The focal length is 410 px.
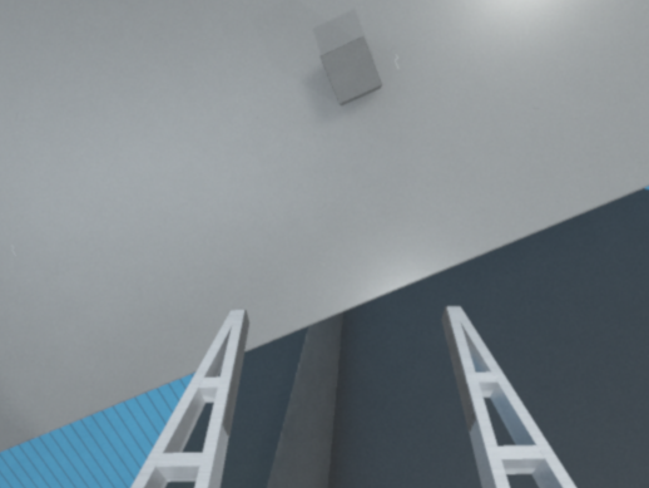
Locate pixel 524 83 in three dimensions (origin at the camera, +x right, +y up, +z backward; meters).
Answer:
(0.146, 0.117, -0.291)

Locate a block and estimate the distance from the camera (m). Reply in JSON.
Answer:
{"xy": [351, 70], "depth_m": 0.274}

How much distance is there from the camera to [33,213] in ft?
1.15

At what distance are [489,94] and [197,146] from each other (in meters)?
0.22

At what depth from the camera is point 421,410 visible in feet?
2.34

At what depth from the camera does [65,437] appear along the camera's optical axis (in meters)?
1.60

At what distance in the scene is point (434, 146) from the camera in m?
0.31

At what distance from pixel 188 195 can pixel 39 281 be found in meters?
0.16

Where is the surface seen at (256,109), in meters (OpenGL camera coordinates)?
(-0.051, 0.102, -0.313)

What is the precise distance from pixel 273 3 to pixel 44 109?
19.6 cm

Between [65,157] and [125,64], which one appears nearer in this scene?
[125,64]

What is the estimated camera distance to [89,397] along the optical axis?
397mm

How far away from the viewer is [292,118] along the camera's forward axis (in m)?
0.31

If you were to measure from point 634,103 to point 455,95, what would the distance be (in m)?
0.13

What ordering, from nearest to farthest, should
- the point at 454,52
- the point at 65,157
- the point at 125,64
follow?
the point at 454,52, the point at 125,64, the point at 65,157

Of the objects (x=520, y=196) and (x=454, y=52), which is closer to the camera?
(x=454, y=52)

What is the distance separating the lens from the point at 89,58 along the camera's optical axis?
313mm

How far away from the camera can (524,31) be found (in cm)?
28.2
